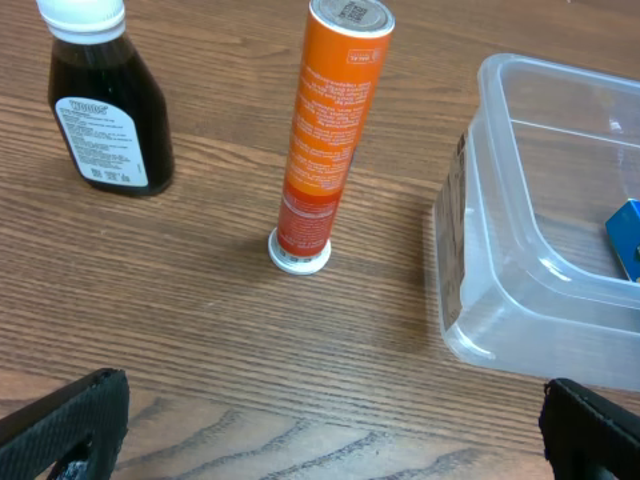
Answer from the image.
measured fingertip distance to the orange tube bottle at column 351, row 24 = 0.10 metres
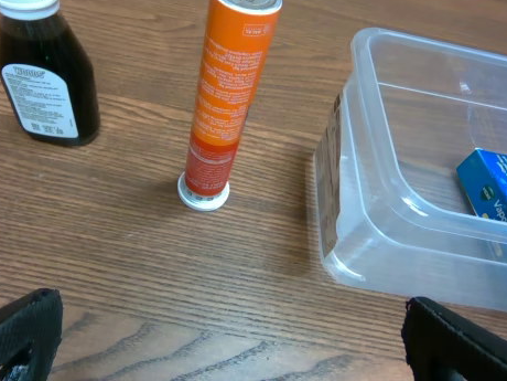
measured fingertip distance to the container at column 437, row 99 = 0.22 metres
